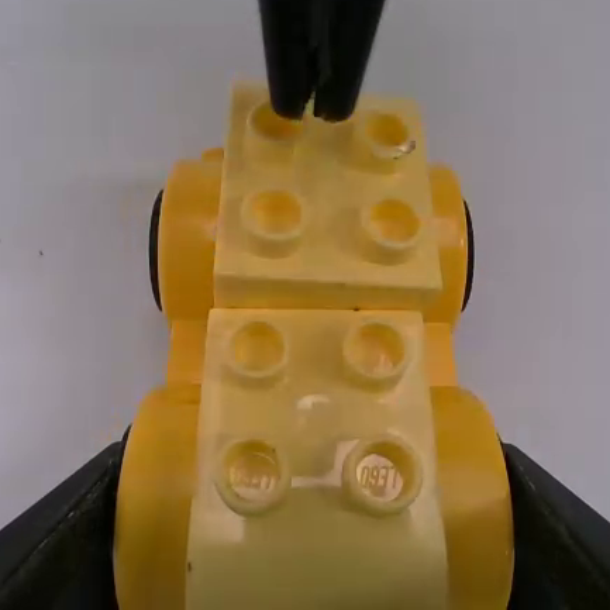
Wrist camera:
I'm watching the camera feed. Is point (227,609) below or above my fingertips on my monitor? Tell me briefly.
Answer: In the frame, point (227,609) is below the fingertips.
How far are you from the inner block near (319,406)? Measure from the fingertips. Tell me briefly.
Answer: The inner block near (319,406) lies roughly 2.6 centimetres from the fingertips.
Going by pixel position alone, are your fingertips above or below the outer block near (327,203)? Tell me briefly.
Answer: The fingertips appear below the outer block near (327,203) in the 2D image.
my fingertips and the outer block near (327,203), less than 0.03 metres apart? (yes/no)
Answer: no
